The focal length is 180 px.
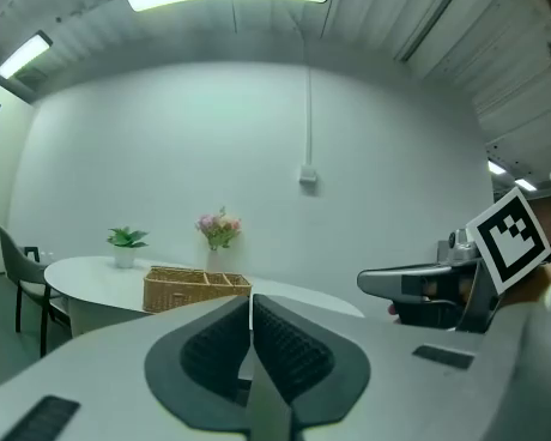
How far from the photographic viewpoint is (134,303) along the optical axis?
15.83 inches

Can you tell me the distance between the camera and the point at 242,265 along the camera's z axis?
970 millimetres

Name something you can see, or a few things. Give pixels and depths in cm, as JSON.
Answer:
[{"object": "wicker box", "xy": [195, 289], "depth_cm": 45.6}]

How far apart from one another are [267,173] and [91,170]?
51.10 inches

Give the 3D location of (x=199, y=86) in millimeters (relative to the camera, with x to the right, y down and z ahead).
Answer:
(-513, -939, 1007)

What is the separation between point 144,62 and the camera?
0.979m

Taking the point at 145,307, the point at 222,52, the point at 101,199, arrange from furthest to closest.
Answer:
the point at 222,52
the point at 101,199
the point at 145,307

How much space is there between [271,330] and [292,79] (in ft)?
4.694

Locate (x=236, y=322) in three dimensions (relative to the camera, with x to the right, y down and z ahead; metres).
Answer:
(-0.020, 0.058, 0.093)

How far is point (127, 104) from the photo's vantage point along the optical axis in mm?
952

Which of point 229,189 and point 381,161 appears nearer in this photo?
point 229,189

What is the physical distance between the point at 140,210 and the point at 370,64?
2071 mm

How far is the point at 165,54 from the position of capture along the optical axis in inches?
39.35

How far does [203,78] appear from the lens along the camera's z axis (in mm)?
1013

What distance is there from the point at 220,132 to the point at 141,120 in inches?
24.51

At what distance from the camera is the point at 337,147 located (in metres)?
1.061

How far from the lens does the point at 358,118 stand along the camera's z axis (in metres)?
1.090
